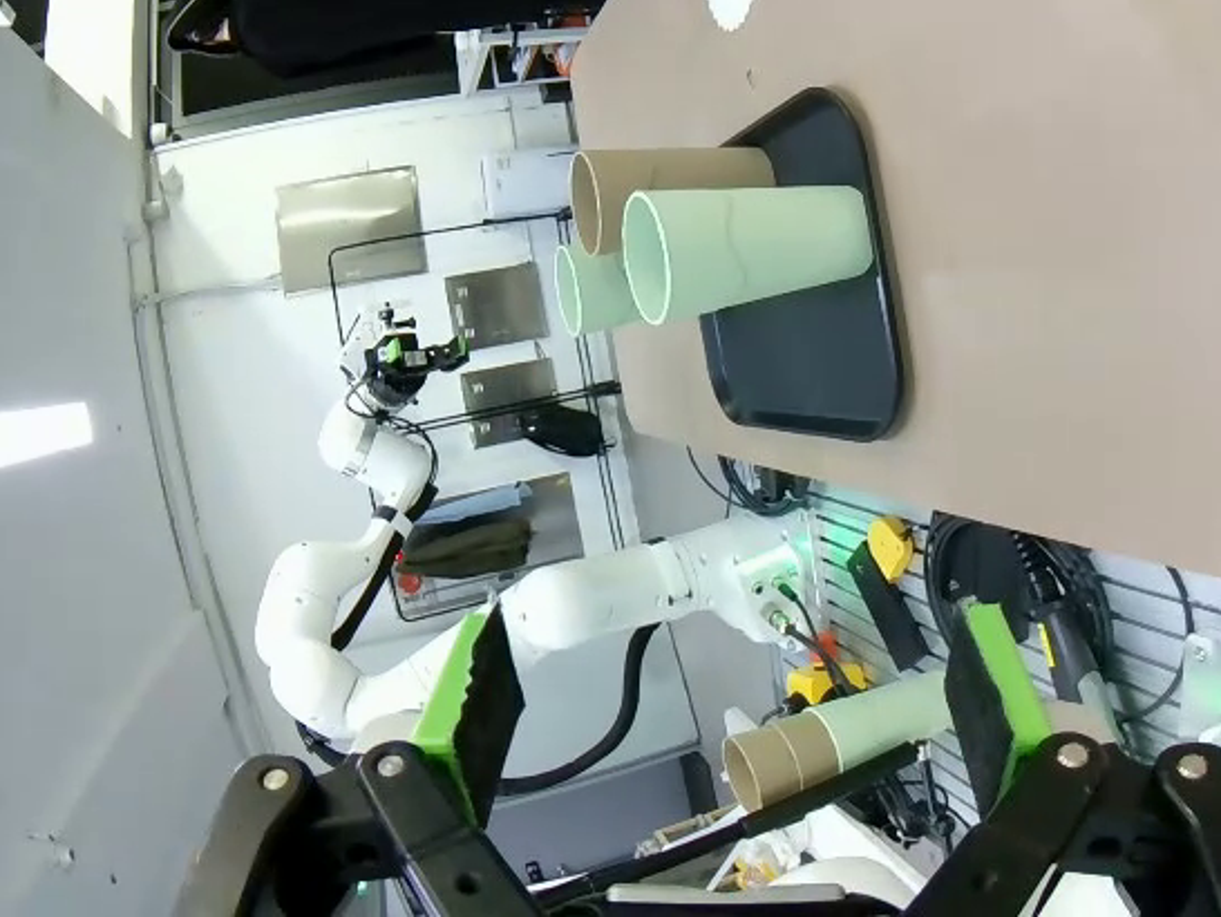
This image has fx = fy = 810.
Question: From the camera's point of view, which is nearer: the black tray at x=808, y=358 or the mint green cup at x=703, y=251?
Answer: The mint green cup is closest.

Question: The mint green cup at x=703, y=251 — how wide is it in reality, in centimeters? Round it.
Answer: Best guess: 7 cm.

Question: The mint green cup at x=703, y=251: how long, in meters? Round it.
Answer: around 0.17 m

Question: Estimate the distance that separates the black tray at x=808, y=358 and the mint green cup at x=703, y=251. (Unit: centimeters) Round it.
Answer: Best guess: 21 cm.

